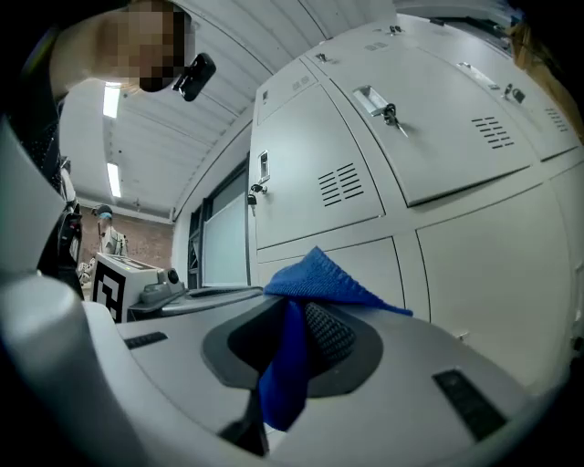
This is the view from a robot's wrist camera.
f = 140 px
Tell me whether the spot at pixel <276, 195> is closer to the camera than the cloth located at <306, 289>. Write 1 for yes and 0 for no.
0
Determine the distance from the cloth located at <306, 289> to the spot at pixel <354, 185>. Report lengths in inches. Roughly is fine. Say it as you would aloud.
Seven inches.
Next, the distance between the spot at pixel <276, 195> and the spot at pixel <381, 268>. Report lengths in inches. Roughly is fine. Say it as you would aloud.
Ten inches.
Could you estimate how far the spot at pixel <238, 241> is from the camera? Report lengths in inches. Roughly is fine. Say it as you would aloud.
Seventy-two inches.
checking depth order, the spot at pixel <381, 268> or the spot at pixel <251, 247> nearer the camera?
The spot at pixel <381, 268>.
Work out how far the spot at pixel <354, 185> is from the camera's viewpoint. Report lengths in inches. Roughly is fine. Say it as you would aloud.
Eight inches.
